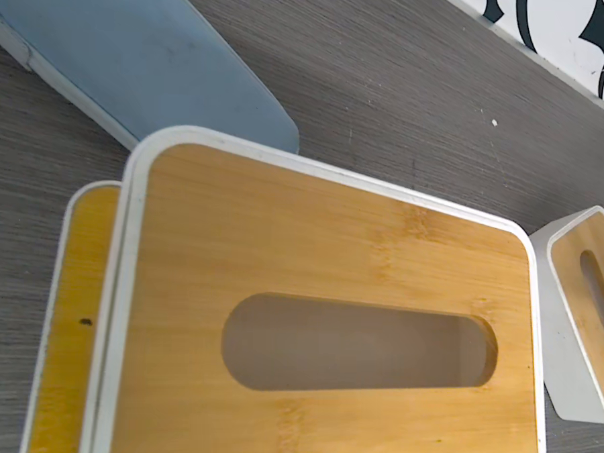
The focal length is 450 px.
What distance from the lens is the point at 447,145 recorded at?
0.42 metres

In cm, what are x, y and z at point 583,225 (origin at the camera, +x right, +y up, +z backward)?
(27.2, 0.3, -38.6)

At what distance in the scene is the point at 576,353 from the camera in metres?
0.35

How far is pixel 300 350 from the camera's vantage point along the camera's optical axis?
15.7cm

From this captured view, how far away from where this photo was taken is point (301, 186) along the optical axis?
0.565 feet

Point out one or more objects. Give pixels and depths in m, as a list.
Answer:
- blue-grey soft pouch (116, 13): 0.283 m
- yellow strip (60, 370): 0.186 m

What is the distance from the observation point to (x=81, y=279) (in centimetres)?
19.6

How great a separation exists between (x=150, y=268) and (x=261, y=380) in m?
0.04

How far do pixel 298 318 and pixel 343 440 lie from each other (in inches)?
1.69

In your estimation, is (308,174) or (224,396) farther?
(308,174)

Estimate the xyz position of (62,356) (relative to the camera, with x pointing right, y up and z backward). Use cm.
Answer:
(-8.0, -4.4, -18.8)

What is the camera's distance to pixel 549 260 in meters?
0.35

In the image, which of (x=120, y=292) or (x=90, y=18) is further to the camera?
(x=90, y=18)

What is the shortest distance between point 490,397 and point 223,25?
0.974ft

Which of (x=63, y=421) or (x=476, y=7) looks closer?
(x=63, y=421)

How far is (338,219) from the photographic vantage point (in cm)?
17.4

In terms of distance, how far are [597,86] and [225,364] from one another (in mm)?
667

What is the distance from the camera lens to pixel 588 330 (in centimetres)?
35.2
